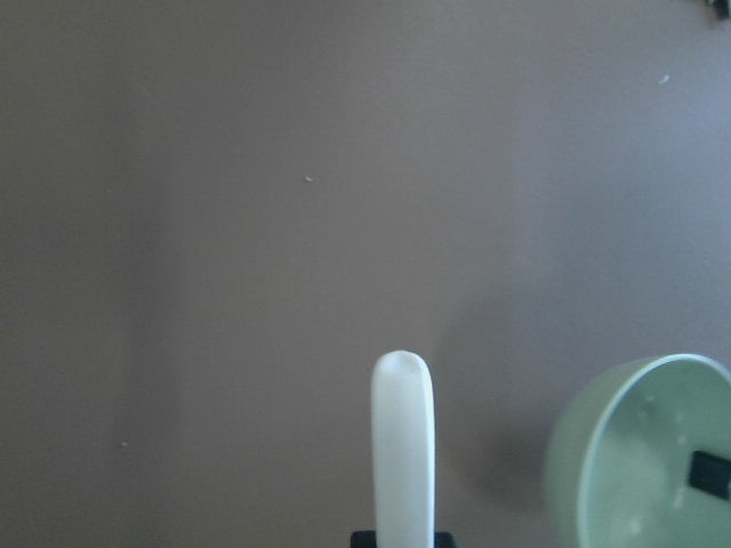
[request] Tell me the distance from the viewpoint to the spot at pixel (x=584, y=272). (Unit: inches) Reply in plain English.
[reply] Around 13.8 inches.
[request] Find the distance between the spot at pixel (x=152, y=41) and the camera. (Unit: inches) Reply in plain English.
[reply] Roughly 11.6 inches.
[request] In the actual world, the spot at pixel (x=511, y=437) is how far from the spot at pixel (x=83, y=357) in inches? Reply in plain English.
[reply] About 9.7 inches, straight-line.
[request] Is the spot at pixel (x=234, y=434) less than 20 inches away from where the picture was taken? Write 1 for yes and 0 for no.
[reply] 1
[request] So how much further back is the spot at pixel (x=511, y=437) than the spot at pixel (x=83, y=357), then in inches? Reply in plain English.
[reply] The spot at pixel (x=511, y=437) sits 2.1 inches further back.
[request] Tell me if the spot at pixel (x=231, y=395) is nearer to the camera than 20 inches. Write 1 for yes and 0 for no.
[reply] 1
[request] Please report the distance between the lens and the spot at pixel (x=470, y=277). (Unit: inches) Reply in plain English.
[reply] 12.9 inches, roughly.
[request] Tell me how far it is between the spot at pixel (x=152, y=41) and the spot at pixel (x=234, y=434). (Unit: inches) Reply in plain English.
[reply] About 8.7 inches.
